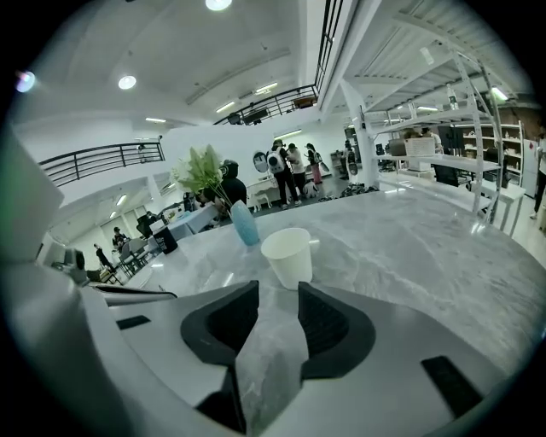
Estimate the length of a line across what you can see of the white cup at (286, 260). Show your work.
True span: about 5.6 cm
Opposite edges: (273, 269), (309, 245)
Span in pixels = sqrt((309 - 273)^2 + (269 - 245)^2) = 43 px
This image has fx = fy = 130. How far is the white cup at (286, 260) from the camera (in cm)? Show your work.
Distance = focal length * true span / span in pixels = 130 * 5.6 / 43 = 16.9 cm
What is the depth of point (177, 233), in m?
1.12
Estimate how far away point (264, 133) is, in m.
3.17
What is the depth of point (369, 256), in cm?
18.5
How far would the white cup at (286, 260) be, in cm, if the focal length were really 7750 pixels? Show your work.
Distance = focal length * true span / span in pixels = 7750 * 5.6 / 43 = 1009.3 cm
